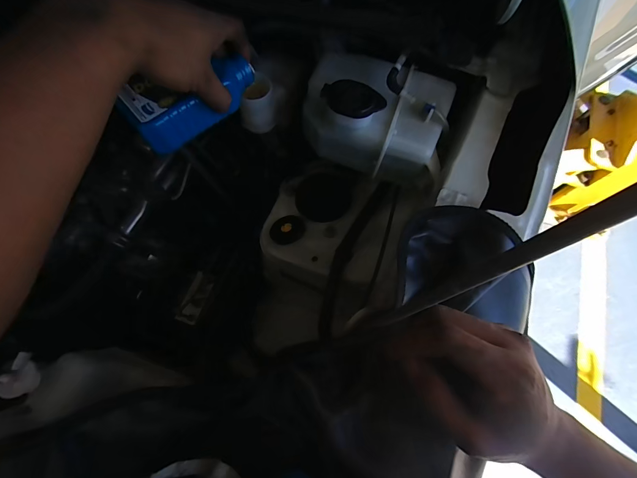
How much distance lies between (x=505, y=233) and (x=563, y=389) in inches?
55.75

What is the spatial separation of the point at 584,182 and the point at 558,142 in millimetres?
1293

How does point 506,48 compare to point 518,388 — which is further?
point 506,48

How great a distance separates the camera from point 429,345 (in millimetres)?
199

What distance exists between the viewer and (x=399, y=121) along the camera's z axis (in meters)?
0.328

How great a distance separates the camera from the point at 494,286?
0.264 metres

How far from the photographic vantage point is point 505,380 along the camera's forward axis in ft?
0.586

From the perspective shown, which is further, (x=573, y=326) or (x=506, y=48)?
(x=573, y=326)

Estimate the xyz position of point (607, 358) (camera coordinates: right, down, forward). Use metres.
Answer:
(1.226, 0.508, 1.258)

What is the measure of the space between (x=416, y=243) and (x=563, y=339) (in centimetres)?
148.5

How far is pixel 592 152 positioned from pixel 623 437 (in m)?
1.100

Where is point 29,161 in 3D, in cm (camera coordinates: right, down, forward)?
(-15.4, -4.1, 15.8)

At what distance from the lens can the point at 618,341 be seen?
4.207 ft

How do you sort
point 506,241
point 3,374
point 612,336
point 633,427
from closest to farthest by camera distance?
point 506,241, point 3,374, point 633,427, point 612,336

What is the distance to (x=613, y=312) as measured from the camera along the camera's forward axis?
1322 mm

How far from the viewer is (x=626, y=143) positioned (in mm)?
1131

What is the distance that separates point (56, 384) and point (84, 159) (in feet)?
1.017

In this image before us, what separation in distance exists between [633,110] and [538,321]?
91.0cm

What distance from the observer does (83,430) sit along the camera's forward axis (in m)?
0.240

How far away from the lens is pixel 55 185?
0.176 m

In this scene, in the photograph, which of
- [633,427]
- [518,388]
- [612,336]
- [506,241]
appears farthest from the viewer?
[612,336]

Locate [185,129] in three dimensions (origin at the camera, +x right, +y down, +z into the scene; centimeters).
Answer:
(-14.0, -11.5, 31.3)

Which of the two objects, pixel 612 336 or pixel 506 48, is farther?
pixel 612 336
